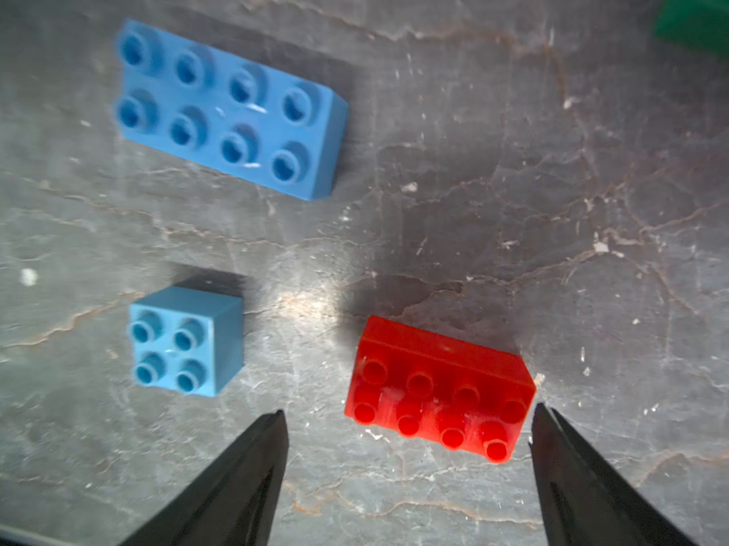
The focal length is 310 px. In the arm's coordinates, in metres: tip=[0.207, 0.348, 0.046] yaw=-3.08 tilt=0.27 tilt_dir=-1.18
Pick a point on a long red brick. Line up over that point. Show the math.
Long red brick: pixel (439, 387)
Going straight down, the gripper lands at: (422, 410)
Error right in the image ≈ 0.006 m
Error up in the image ≈ 0.008 m
Image right, in the arm's axes = (cos(yaw), sin(yaw)) = (cos(-3.08), sin(-3.08)) = (-0.998, -0.062)
Image up, in the arm's axes = (-sin(yaw), cos(yaw)) = (0.062, -0.998)
Move = error right × image right + error up × image up = 0.006 × (-0.998, -0.062) + 0.008 × (0.062, -0.998) = (-0.005, -0.008) m
New position = tip + move = (0.207, 0.348) + (-0.005, -0.008) = (0.202, 0.340) m
Length of the move = √((-0.005)² + (-0.008)²) = 0.009 m
Already lined up (within 0.02 m)? 0.009 < 0.02, so yes
